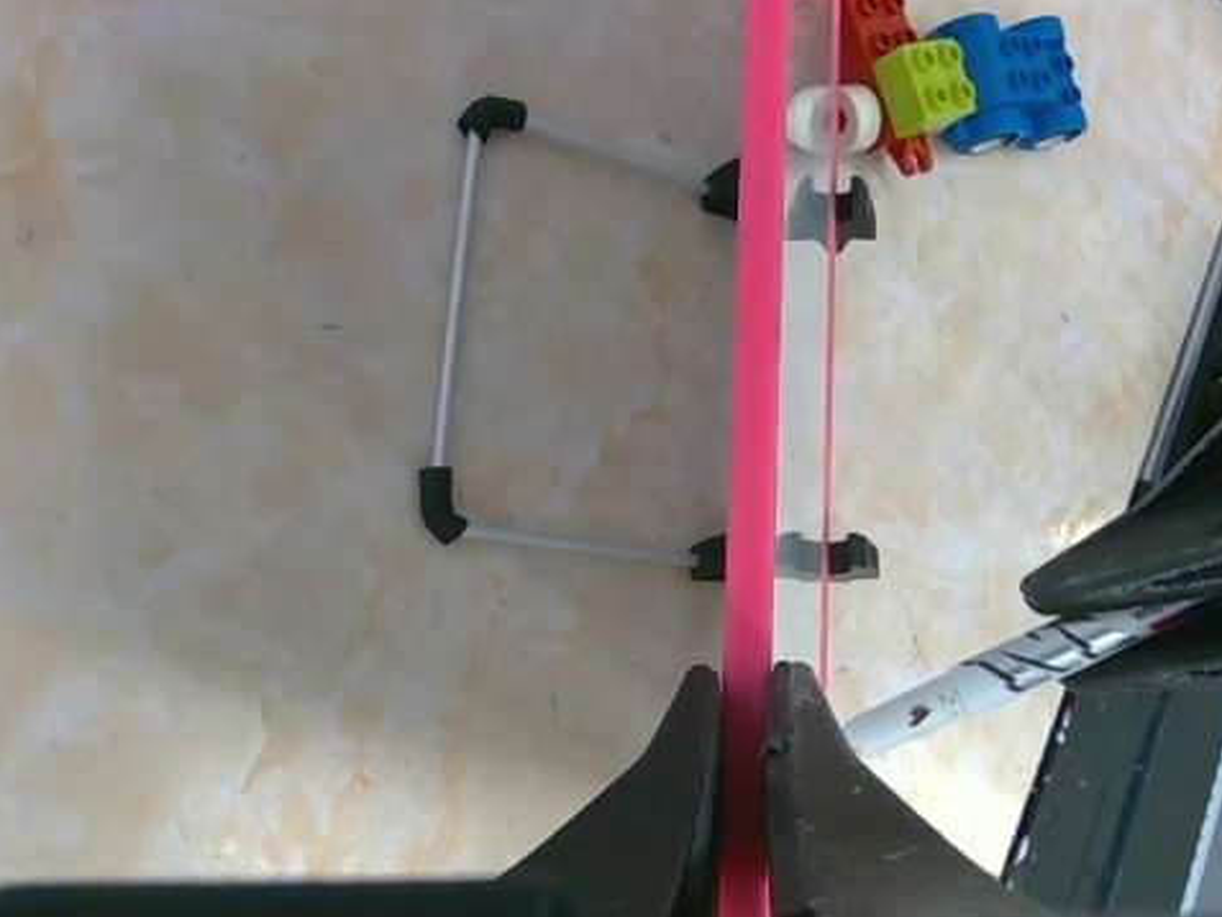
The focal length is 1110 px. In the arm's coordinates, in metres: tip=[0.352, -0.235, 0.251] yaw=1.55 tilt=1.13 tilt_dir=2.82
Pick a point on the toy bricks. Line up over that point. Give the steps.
Toy bricks: pixel (954, 75)
Going straight down, the gripper lands at: (351, 719)
Offset right in the picture: about 0.216 m
Offset up in the picture: about 0.270 m
Picture right, in the arm's axes = (cos(yaw), sin(yaw)) = (cos(1.55), sin(1.55)) = (0.021, 1.000)
Picture up, in the arm's axes = (-sin(yaw), cos(yaw)) = (-1.000, 0.021)
Move = offset right * picture right + offset up * picture up = 0.216 * (0.021, 1.000) + 0.270 * (-1.000, 0.021) = (-0.265, 0.222) m
New position = tip + move = (0.352, -0.235) + (-0.265, 0.222) = (0.087, -0.013) m
Distance to move = sqrt((-0.265)^2 + 0.222^2) = 0.346 m
Lined up before the move (within 0.02 m)? 0.346 >= 0.02, so no
